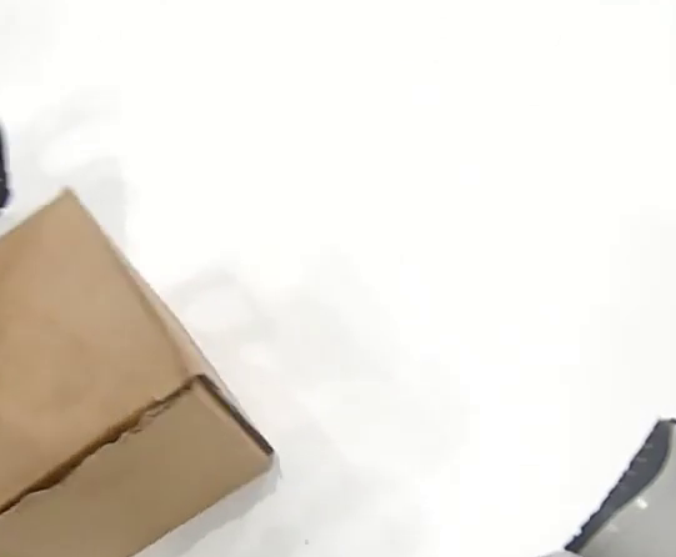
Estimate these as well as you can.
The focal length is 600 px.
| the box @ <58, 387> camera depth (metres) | 0.143 |
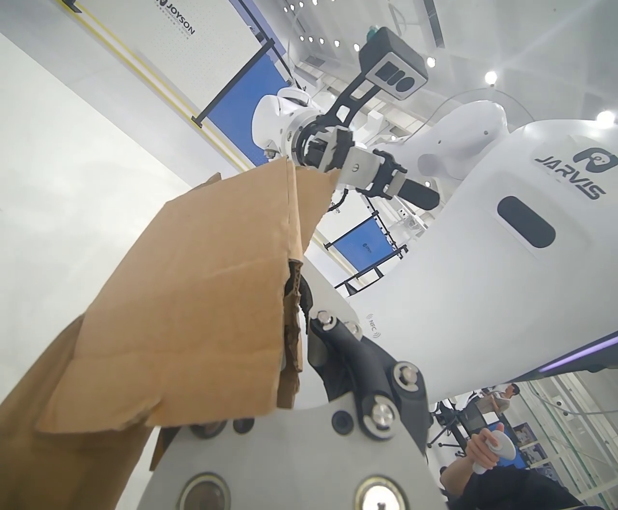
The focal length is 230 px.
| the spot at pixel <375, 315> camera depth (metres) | 0.359 |
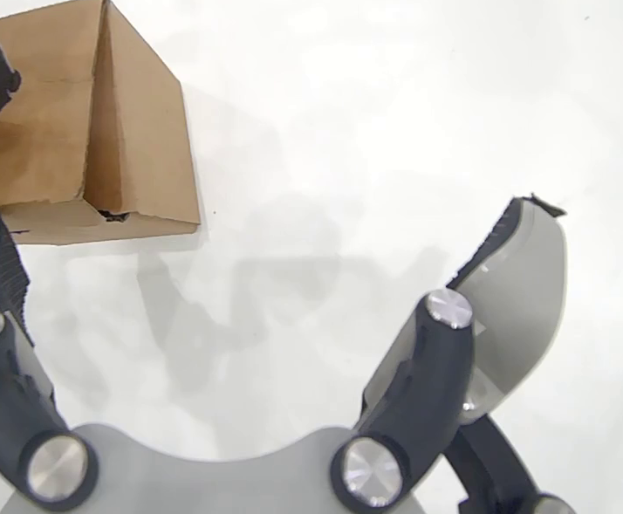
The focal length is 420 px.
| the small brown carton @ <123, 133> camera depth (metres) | 0.119 |
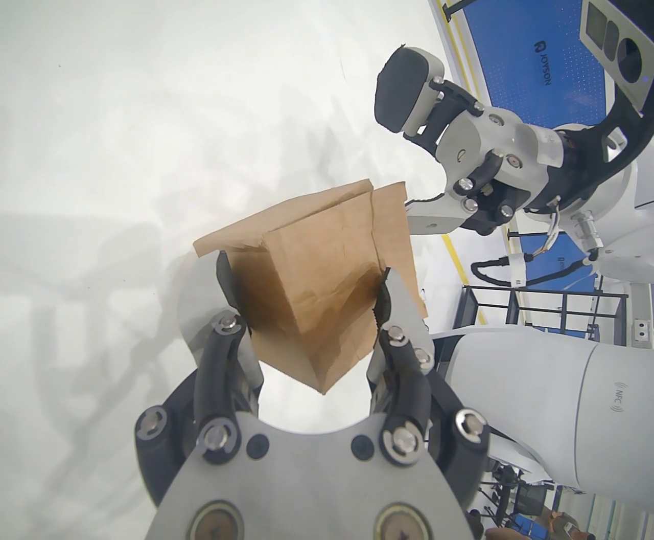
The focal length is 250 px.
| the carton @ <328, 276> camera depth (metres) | 0.108 |
